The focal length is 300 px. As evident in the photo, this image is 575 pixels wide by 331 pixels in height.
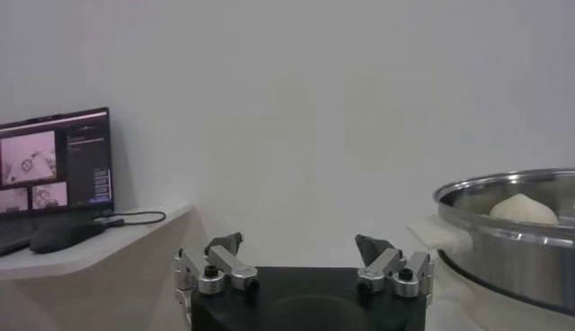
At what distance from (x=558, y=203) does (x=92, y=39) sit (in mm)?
1002

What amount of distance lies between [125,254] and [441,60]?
87.7 cm

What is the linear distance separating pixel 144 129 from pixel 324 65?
46.0cm

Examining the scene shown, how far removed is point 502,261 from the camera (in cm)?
27.5

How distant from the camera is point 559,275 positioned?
0.788 feet

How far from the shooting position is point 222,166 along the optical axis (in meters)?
0.699

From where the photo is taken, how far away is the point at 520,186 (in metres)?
0.435

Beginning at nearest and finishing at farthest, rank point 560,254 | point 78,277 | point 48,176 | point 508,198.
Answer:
point 560,254
point 508,198
point 48,176
point 78,277

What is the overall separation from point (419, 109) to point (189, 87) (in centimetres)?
52.6

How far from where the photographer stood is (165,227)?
72.9 cm

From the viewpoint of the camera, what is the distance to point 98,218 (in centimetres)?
62.2

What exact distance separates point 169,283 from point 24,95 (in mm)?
618

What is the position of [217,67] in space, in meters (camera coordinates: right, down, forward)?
(-0.166, -0.232, 0.688)

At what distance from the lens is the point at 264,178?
2.256 ft

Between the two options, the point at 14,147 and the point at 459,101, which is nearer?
the point at 459,101

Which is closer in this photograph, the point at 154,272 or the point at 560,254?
the point at 560,254

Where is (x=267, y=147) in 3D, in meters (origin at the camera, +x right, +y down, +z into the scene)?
(-0.050, -0.045, 0.682)

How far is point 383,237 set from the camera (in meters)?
0.661

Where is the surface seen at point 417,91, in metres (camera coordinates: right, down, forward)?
(0.276, -0.162, 0.632)

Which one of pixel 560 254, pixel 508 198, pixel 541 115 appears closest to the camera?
pixel 560 254

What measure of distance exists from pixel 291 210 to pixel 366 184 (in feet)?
0.584

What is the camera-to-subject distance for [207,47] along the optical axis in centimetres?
68.9

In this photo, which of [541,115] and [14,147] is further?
[14,147]
